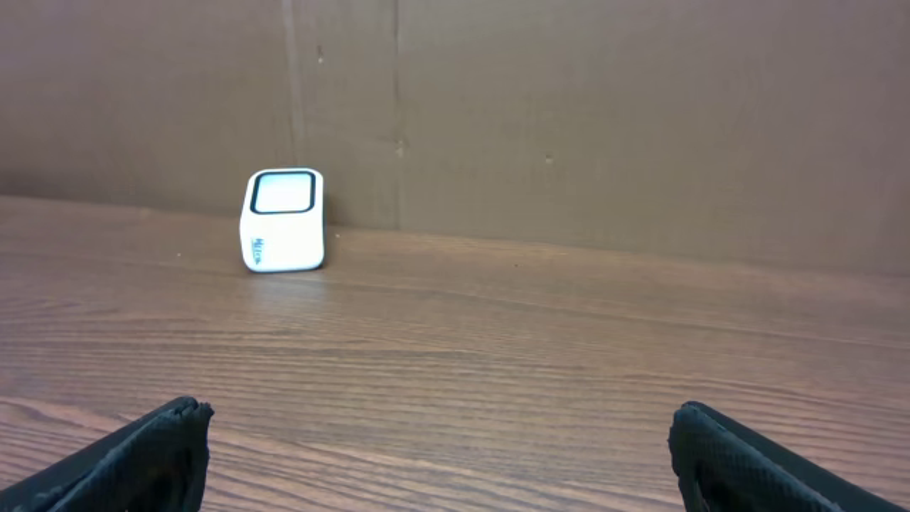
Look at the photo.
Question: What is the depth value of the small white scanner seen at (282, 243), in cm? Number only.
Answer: 51.4

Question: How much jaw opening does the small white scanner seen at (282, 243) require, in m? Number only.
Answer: 0.088

